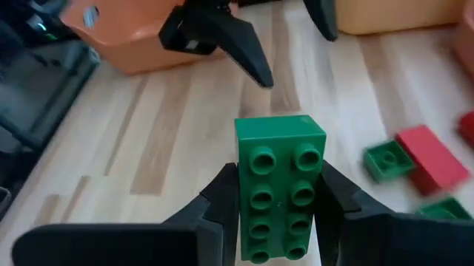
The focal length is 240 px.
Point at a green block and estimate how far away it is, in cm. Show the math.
Location: (389, 163)
Endpoints: (382, 143), (394, 178)
Size in the image = √((394 − 382)² + (178 − 143)²) = 37 px
Actual size ≈ 3.5 cm
Depth = focal length × actual size / size in the image = 240 × 3.5 / 37 = 22.7 cm
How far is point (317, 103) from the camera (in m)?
0.313
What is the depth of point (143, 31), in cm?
53.3
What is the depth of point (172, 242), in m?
0.036
